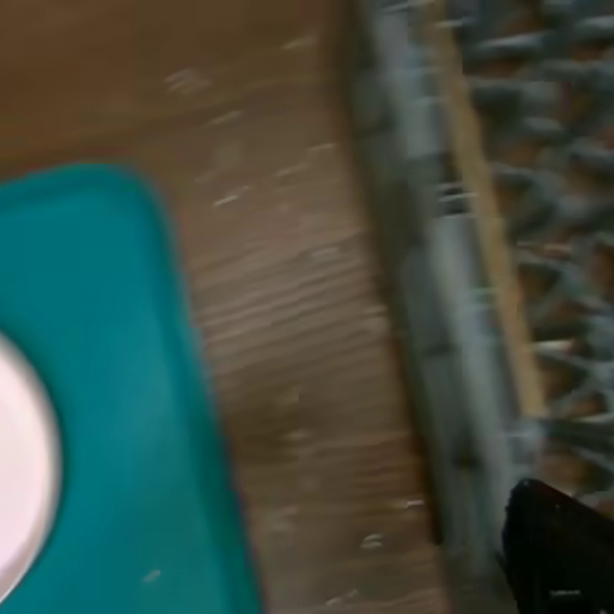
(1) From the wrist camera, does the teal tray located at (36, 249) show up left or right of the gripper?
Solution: Left.
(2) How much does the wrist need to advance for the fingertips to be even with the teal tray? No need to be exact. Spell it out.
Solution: Twenty-five centimetres.
